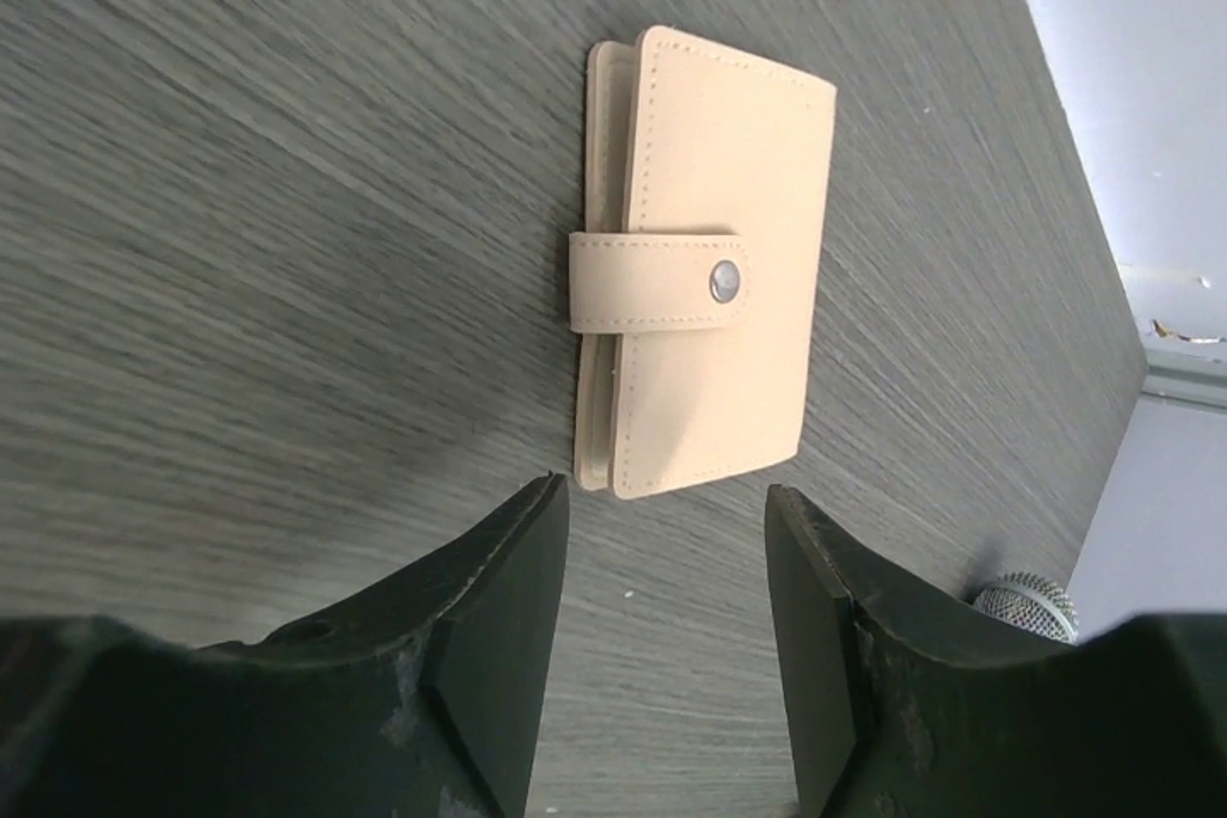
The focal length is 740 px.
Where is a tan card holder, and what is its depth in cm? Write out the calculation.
Location: (708, 120)
Endpoints: (670, 489), (716, 45)
Apparent span = sqrt((716 - 670)**2 + (489 - 45)**2) = 446 px
Real span ~ 10.6 cm
Depth = focal length * real span / apparent span = 740 * 10.6 / 446 = 17.6 cm
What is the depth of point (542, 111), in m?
0.158
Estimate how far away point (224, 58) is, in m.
0.117
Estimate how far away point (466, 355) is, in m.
0.158
